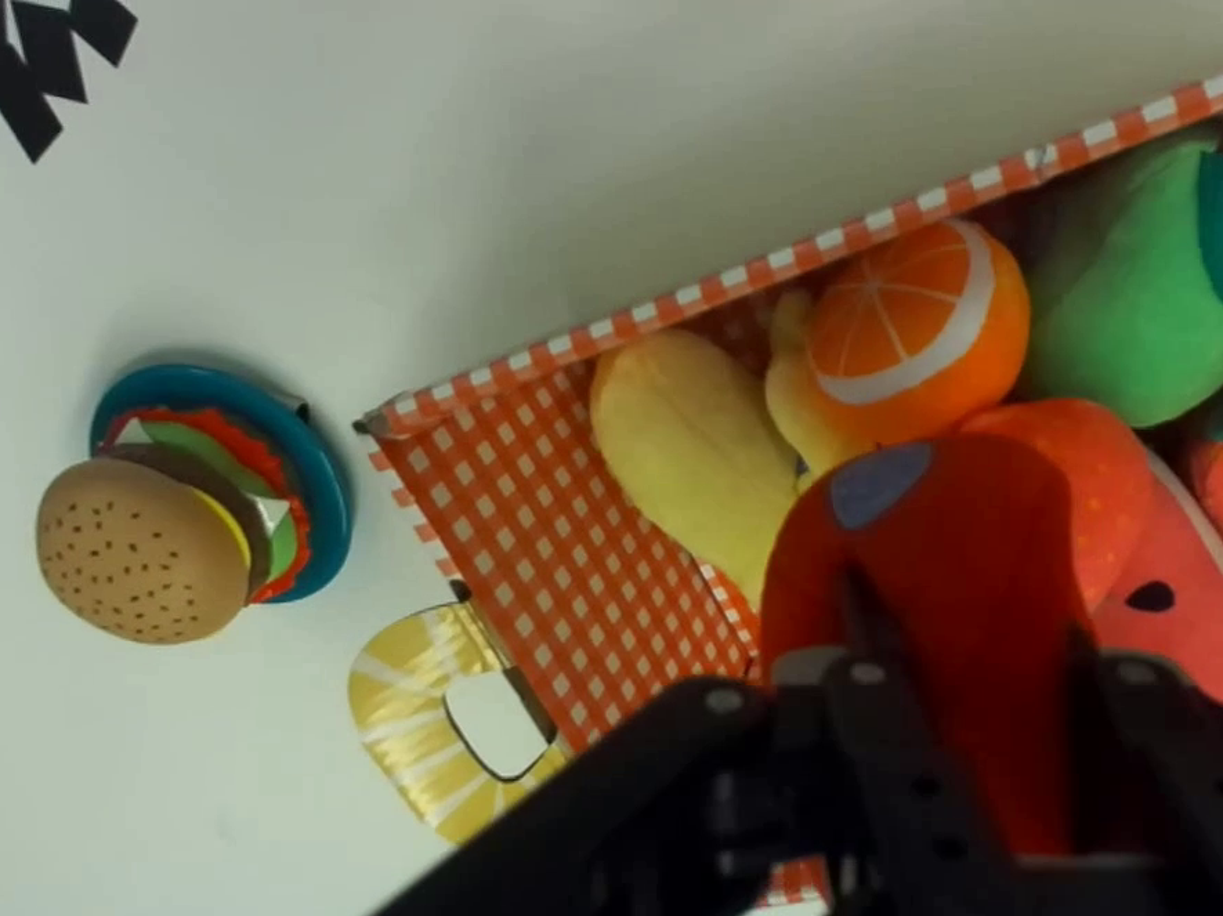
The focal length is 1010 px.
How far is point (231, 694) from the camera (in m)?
0.429
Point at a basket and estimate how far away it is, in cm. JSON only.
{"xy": [717, 290], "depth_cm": 20.9}
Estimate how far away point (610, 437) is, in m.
0.281
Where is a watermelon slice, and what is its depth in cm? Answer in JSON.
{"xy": [1180, 607], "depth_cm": 26.3}
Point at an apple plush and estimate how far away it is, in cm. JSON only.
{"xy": [952, 540], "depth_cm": 15.7}
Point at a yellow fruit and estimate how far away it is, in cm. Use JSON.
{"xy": [691, 442], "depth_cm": 27.8}
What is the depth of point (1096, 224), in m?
0.232
